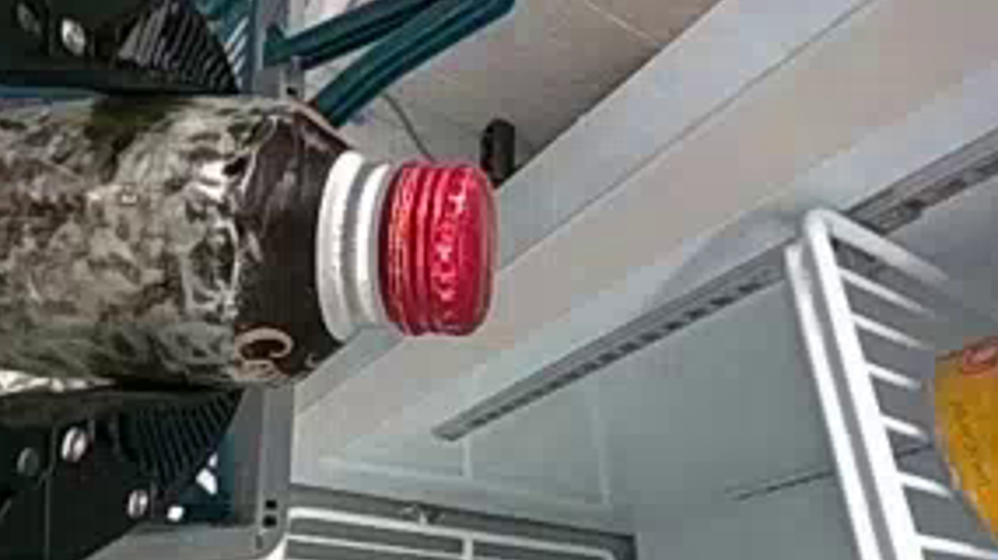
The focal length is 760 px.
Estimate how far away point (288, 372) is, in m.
0.16
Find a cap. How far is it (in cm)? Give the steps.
Location: (439, 229)
Opposite edges: (439, 166), (439, 334)
Size in the image = 334 - 166 = 168 px
Real size ~ 3.5 cm
Distance = focal length * real size / size in the image = 760 * 3.5 / 168 = 15.8 cm
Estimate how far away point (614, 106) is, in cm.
27.3
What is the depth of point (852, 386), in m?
0.22
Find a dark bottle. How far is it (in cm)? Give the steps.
Location: (159, 239)
Opposite edges: (182, 99), (182, 379)
Size in the image = 379 - 99 = 280 px
Real size ~ 6.0 cm
Distance = focal length * real size / size in the image = 760 * 6.0 / 280 = 16.3 cm
